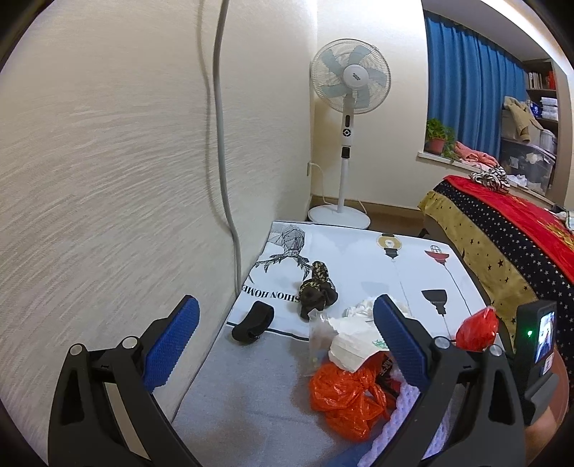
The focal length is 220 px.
Input: Is the printed sheet near 359,259 or is the wall near 108,180 the farther one from the camera?
Output: The printed sheet
Input: Is the separation between the orange plastic bag near 344,399 and the camera under 300 mm?
Output: Yes
Input: Of the two, the standing fan near 350,108 and the dark patterned cloth near 316,291, which one is farther back?
Output: The standing fan
Input: Based on this photo, what's the distance between the wall near 108,180 and the dark patterned cloth near 316,291?
Output: Roughly 285 mm
Input: What's the distance from my viewpoint to the surface at 233,349?
Output: Roughly 255 mm
